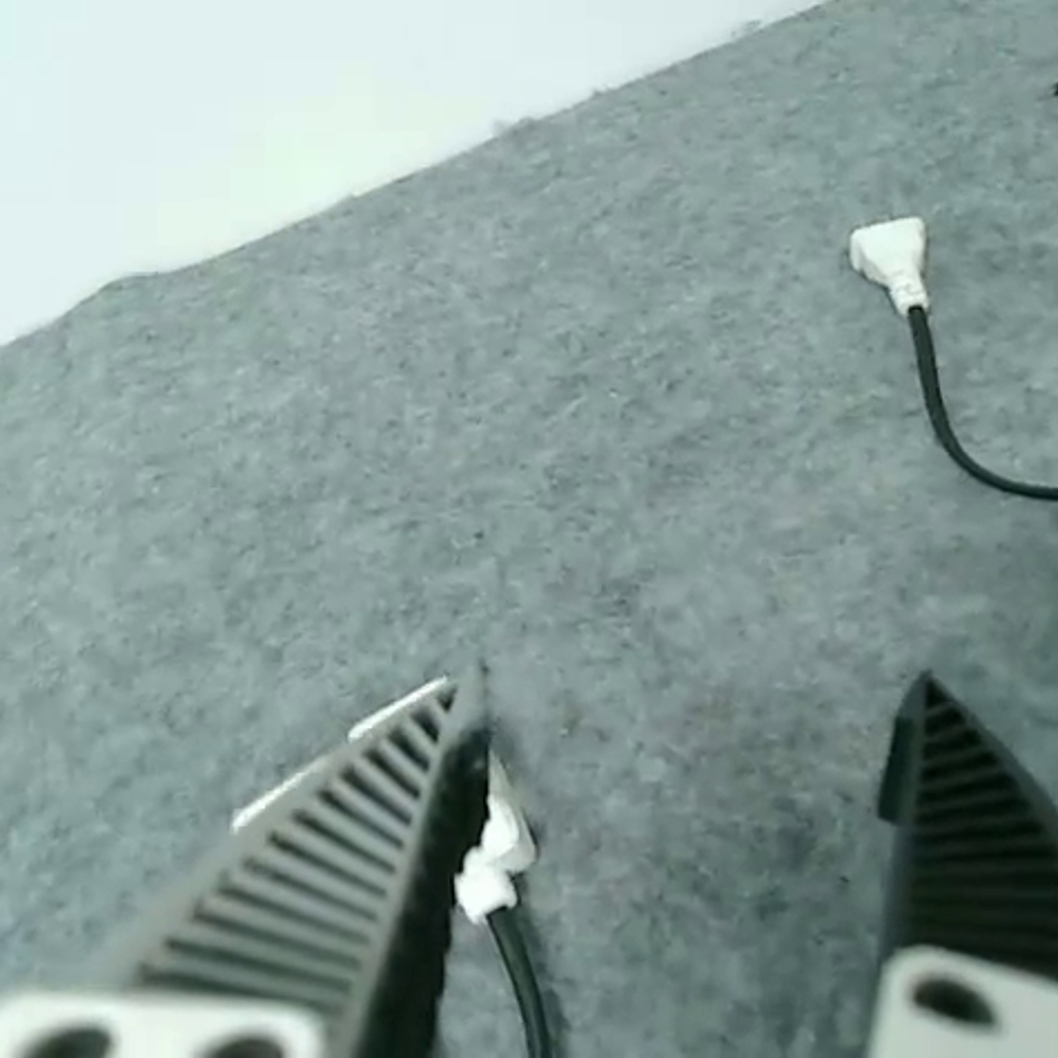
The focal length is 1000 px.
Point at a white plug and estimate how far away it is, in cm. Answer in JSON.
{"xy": [885, 250], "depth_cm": 30.7}
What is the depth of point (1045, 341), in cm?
27.4
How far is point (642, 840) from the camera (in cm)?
23.4
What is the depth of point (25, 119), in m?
0.38
